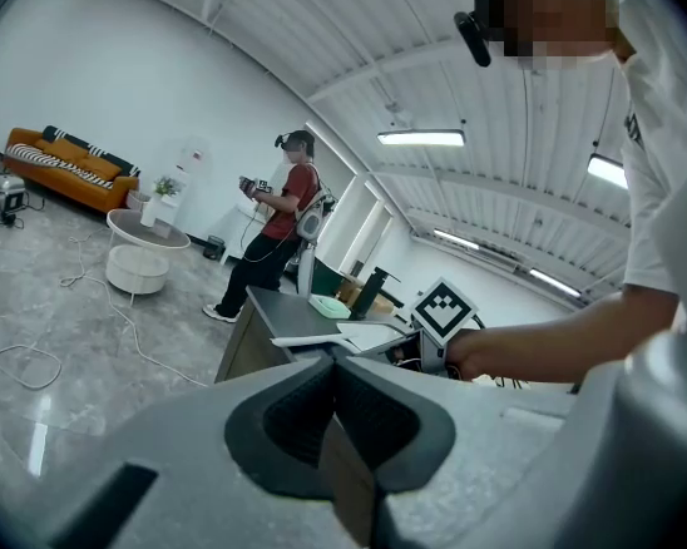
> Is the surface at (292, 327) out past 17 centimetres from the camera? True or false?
True.
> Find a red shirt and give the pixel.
(283, 218)
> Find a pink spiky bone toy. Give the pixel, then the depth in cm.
I don't see any pink spiky bone toy in this image.
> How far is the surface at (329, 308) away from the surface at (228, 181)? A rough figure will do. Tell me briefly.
Just about 279 centimetres.
